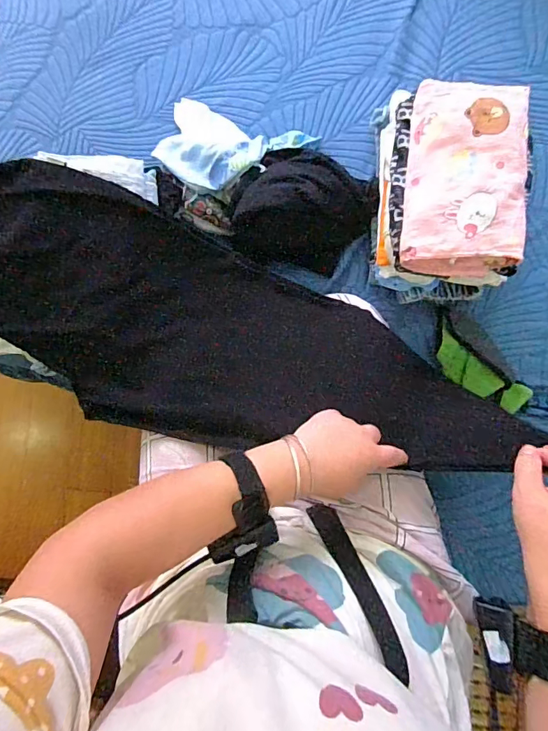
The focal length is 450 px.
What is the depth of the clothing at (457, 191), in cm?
53.7
